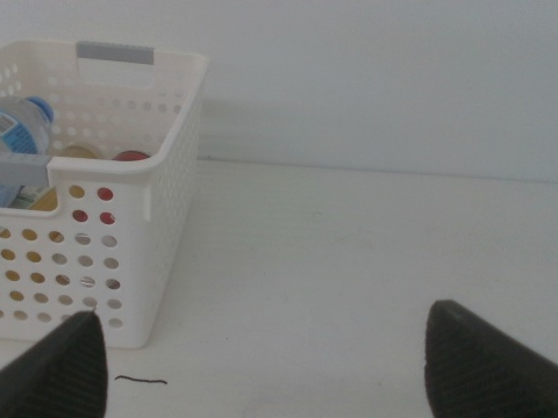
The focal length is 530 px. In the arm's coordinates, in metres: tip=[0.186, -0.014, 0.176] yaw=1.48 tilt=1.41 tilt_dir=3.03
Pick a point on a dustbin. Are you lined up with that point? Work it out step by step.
Dustbin: pixel (18, 267)
Spot straight below the gripper: below the image
Gap right in the image ≈ -0.131 m
Gap up in the image ≈ 0.173 m
Image right, in the arm's axes = (cos(yaw), sin(yaw)) = (cos(1.48), sin(1.48)) = (0.091, 0.996)
Image up, in the arm's axes = (-sin(yaw), cos(yaw)) = (-0.996, 0.091)
Move = gap right · image right + gap up · image up = -0.131 · (0.091, 0.996) + 0.173 · (-0.996, 0.091) = (-0.184, -0.115) m
New position = tip + move = (0.186, -0.014) + (-0.184, -0.115) = (0.002, -0.129) m
Length of the move = √((-0.184)² + (-0.115)²) = 0.217 m
Lined up (within 0.02 m)? 0.217 ≥ 0.02, so no
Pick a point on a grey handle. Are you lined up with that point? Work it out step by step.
Grey handle: pixel (115, 53)
Spot straight below the gripper: below the image
Gap right in the image ≈ -0.125 m
Gap up in the image ≈ 0.421 m
Image right, in the arm's axes = (cos(yaw), sin(yaw)) = (cos(1.48), sin(1.48)) = (0.091, 0.996)
Image up, in the arm's axes = (-sin(yaw), cos(yaw)) = (-0.996, 0.091)
Move = gap right · image right + gap up · image up = -0.125 · (0.091, 0.996) + 0.421 · (-0.996, 0.091) = (-0.431, -0.086) m
New position = tip + move = (0.186, -0.014) + (-0.431, -0.086) = (-0.245, -0.100) m
Length of the move = √((-0.431)² + (-0.086)²) = 0.439 m
Lined up (within 0.02 m)? 0.439 ≥ 0.02, so no
